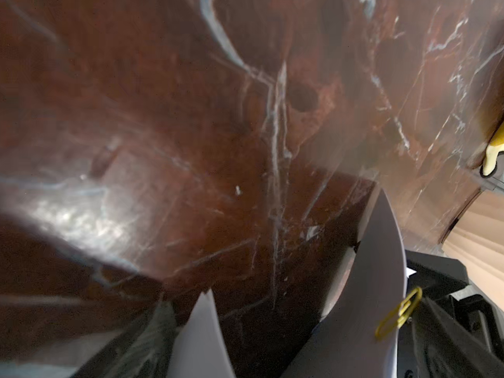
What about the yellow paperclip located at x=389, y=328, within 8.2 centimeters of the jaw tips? yes
